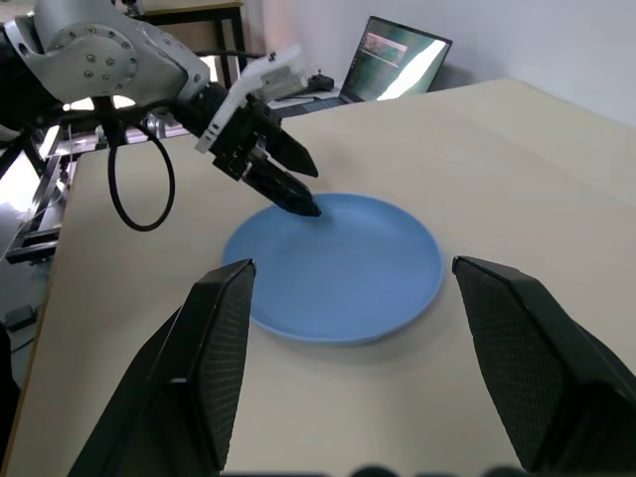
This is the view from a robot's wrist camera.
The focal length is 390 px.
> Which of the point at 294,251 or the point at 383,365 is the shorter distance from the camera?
point at 383,365
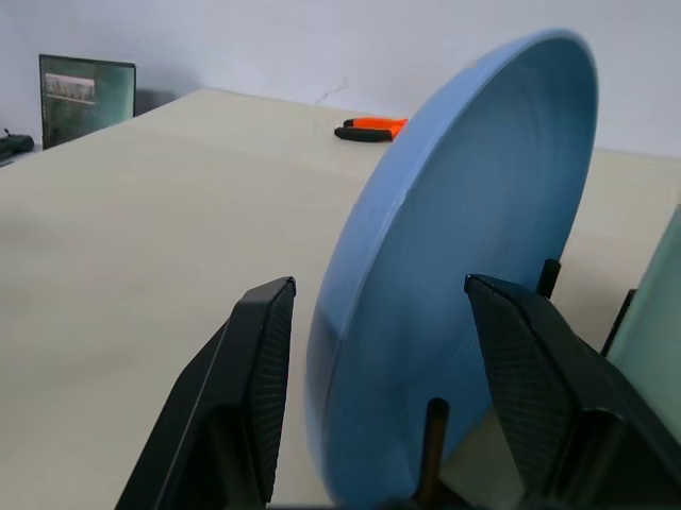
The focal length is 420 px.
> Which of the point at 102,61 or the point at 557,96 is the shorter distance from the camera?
point at 557,96
